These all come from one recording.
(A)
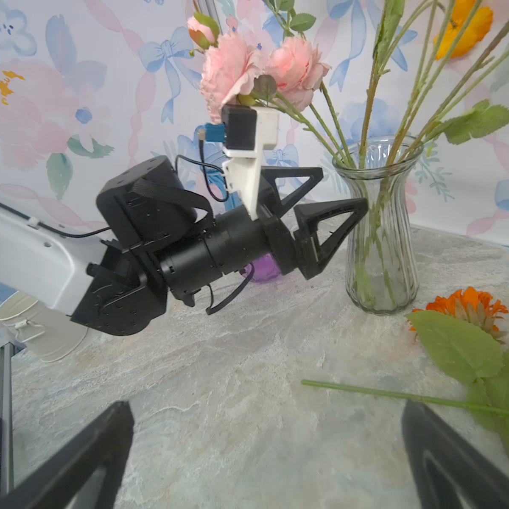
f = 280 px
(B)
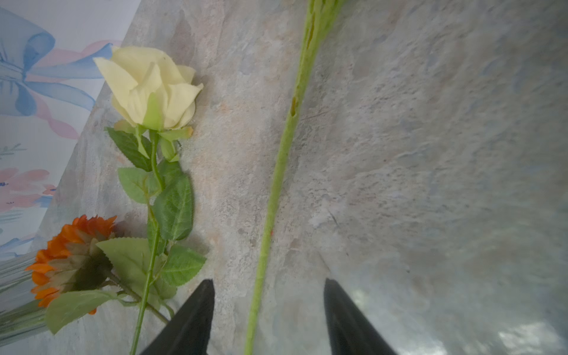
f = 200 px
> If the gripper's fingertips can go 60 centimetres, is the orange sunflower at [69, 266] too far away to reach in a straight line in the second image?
nope
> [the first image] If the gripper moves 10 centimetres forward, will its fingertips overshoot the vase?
nope
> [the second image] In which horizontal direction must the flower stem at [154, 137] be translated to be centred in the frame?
right
